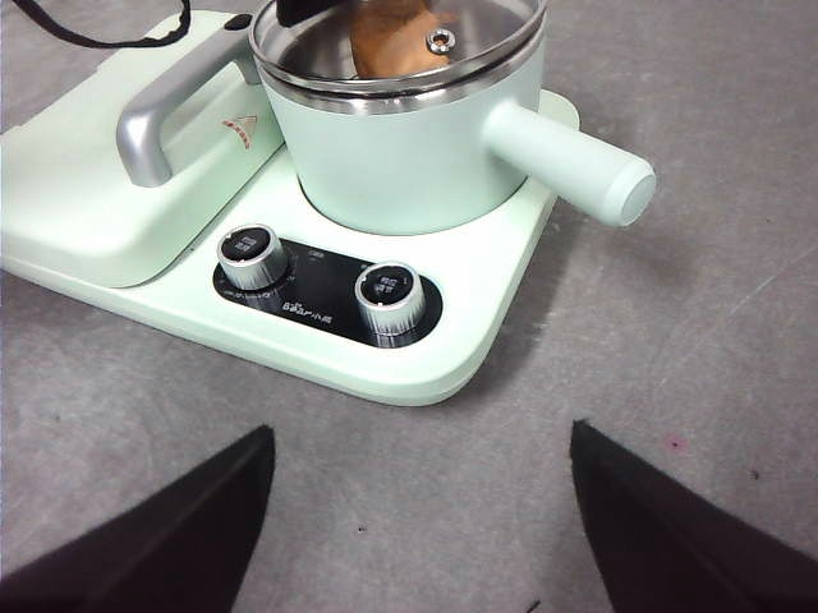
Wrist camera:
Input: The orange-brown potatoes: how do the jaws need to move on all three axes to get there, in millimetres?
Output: left by 19, up by 93, forward by 239
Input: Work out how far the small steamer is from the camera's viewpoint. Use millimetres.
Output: 283
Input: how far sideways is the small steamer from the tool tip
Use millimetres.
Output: left by 8
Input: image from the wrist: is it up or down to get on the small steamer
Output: up
